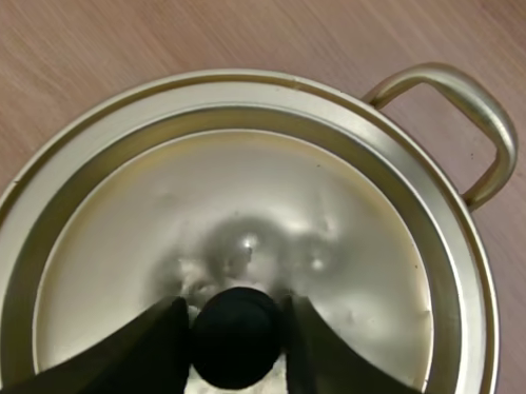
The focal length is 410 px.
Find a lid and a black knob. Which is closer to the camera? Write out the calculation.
Lid: at (284, 200), depth ~ 14.3 cm
Black knob: at (236, 340), depth ~ 11.2 cm
Comparison: 11.2 < 14.3
Closer: black knob
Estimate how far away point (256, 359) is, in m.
0.112
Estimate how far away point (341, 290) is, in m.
0.141
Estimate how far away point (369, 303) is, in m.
0.141
